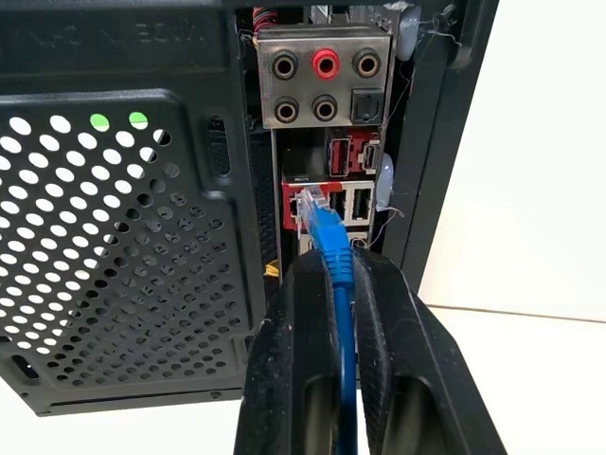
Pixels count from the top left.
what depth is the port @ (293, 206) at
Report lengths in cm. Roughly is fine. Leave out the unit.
13
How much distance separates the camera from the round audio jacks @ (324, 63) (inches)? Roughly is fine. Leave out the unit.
4
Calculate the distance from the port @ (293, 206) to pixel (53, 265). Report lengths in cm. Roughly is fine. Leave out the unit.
9
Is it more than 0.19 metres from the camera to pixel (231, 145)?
No.
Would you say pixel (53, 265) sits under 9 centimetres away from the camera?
No.
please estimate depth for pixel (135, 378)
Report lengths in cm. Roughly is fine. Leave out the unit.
18
